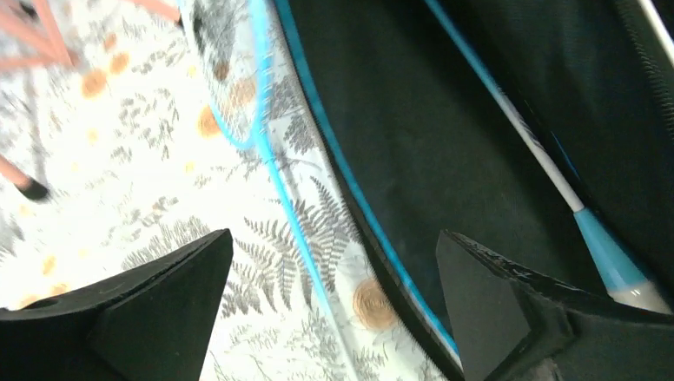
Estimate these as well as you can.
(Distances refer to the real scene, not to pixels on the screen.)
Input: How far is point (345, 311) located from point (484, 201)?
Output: 13.5 centimetres.
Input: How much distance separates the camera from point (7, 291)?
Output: 39.7 centimetres.
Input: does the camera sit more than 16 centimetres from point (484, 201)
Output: Yes.
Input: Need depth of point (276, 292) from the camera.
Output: 31.3 centimetres.
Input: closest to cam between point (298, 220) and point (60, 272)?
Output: Point (298, 220).
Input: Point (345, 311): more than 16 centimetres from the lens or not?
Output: Yes.
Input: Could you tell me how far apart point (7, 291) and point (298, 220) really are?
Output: 34.0 centimetres.
